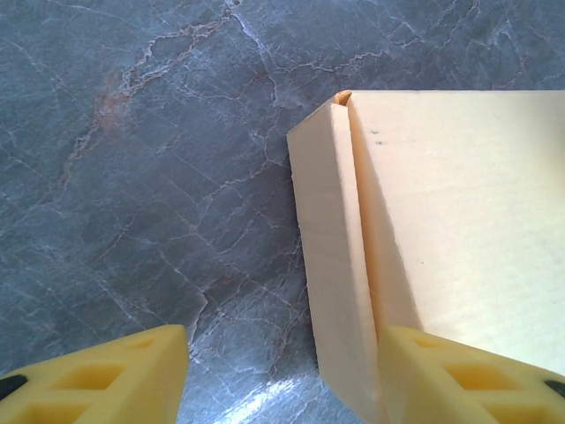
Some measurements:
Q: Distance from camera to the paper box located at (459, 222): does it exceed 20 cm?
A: nope
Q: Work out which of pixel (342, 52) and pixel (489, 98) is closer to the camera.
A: The closer one is pixel (489, 98).
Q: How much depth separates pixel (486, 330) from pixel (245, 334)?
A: 3.1 cm behind.
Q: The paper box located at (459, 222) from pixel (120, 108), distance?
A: I'd say 11.9 cm.
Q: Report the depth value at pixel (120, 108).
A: Depth: 12.1 cm.
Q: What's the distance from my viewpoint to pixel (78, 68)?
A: 11.6 cm from the camera.
